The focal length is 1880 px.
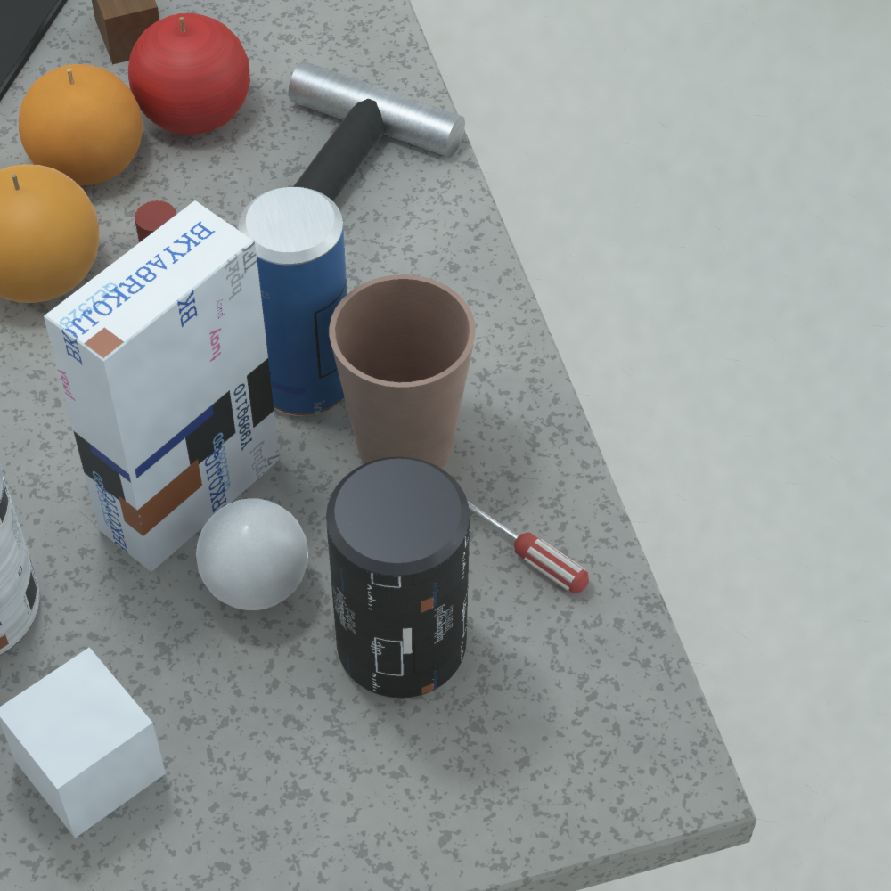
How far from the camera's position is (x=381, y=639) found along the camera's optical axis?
894mm

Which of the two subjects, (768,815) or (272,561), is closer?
(272,561)

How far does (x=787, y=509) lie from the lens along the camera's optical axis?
6.301 ft

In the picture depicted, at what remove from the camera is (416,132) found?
3.782 feet

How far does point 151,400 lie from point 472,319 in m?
0.173

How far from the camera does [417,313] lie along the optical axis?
3.258 feet

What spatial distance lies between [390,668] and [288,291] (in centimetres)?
19.9

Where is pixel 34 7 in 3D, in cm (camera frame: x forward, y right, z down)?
(123.4, -26.9, -28.7)

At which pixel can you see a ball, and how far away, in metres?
(252,554), 0.931 metres

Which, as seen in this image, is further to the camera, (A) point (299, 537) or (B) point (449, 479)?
(A) point (299, 537)

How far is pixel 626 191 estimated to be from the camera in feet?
7.164

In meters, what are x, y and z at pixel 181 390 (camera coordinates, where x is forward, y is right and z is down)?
(0.909, -0.127, -0.026)

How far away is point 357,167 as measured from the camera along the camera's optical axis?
114.8cm

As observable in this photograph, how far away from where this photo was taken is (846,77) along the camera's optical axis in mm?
2298

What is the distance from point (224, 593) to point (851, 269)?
1329 millimetres

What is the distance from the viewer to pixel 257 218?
37.53 inches

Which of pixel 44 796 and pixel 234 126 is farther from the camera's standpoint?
pixel 234 126

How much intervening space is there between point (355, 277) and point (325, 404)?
103mm
